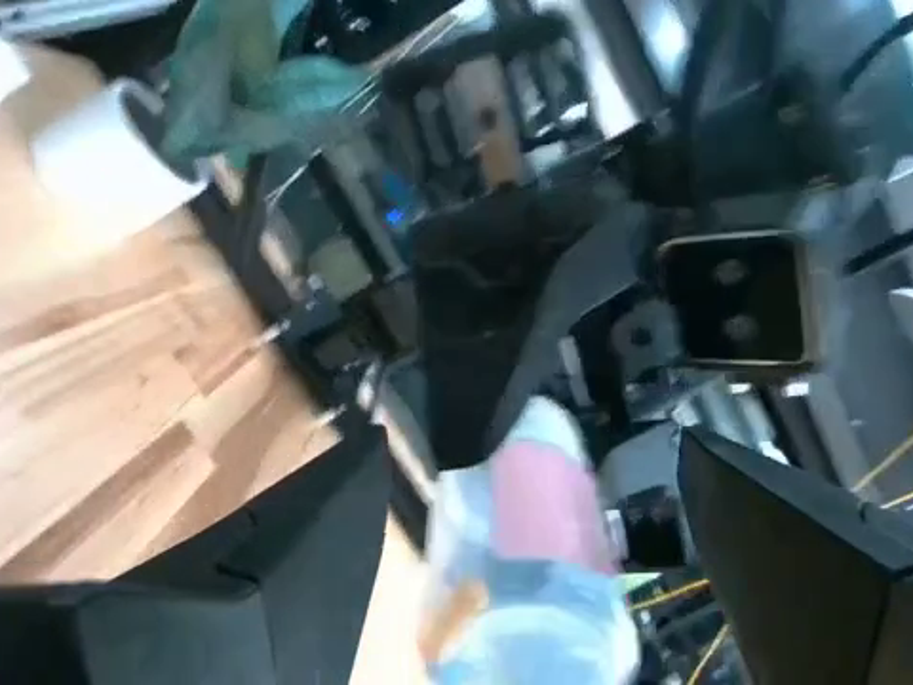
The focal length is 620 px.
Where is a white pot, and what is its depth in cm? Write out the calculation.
Pixel: (103, 170)
Edges: (64, 201), (159, 134)
Apparent size = sqrt((159 - 64)^2 + (201 - 134)^2) = 116 px
Physical size: about 8.2 cm
Distance = focal length * physical size / apparent size = 620 * 8.2 / 116 = 43.8 cm
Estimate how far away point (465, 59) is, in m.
0.169
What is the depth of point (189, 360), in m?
0.487
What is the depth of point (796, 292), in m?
0.182
